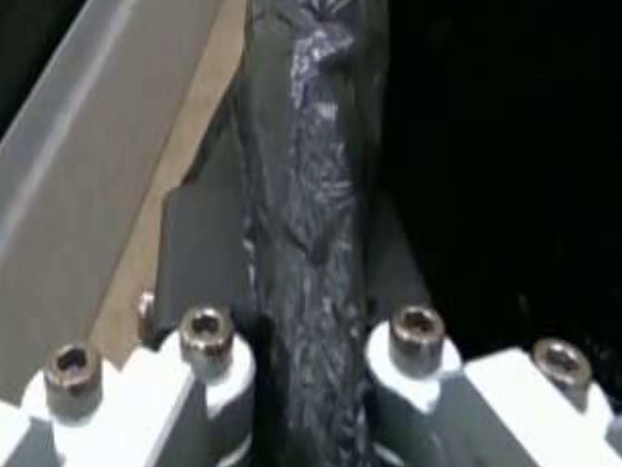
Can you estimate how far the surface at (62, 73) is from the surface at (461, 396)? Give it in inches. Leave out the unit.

22.4

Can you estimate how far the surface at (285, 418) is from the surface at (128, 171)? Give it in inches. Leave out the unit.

24.5

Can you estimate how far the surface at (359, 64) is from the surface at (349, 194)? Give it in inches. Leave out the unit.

0.7

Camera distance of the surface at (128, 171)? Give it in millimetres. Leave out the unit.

680

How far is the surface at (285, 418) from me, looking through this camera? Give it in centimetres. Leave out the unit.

9.1

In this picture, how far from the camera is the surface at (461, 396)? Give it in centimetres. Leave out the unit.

8.5

